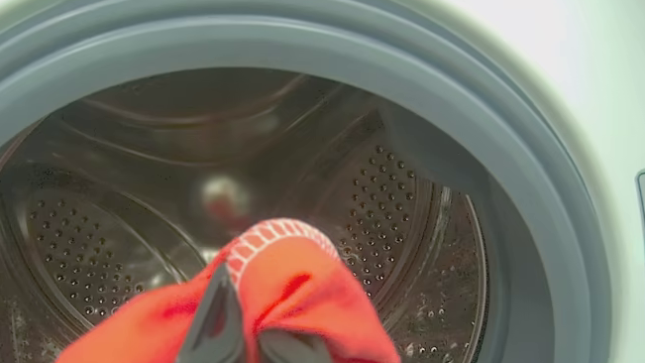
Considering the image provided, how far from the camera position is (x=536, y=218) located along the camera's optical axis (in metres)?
0.18

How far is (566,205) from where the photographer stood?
0.18 meters

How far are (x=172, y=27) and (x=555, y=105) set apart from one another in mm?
124

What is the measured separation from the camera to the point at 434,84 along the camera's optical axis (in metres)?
0.16

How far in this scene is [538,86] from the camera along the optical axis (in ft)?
0.55

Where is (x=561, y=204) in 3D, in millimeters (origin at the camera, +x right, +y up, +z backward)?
(82, -8, -181)

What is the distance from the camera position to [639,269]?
19.9 centimetres

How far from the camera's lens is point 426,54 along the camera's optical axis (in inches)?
6.10

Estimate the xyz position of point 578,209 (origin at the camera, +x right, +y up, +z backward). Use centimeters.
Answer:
(8.9, -1.0, -18.4)

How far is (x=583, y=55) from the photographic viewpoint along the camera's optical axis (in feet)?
0.54

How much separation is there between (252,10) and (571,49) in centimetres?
10.1

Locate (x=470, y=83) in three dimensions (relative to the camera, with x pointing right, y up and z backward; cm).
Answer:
(4.6, 3.0, -16.1)

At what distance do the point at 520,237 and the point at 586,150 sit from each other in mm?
42

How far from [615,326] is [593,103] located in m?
0.09

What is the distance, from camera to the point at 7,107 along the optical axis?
13.4 cm

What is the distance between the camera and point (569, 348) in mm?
206

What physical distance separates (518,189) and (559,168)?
0.049 ft

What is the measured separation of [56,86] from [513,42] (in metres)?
0.14
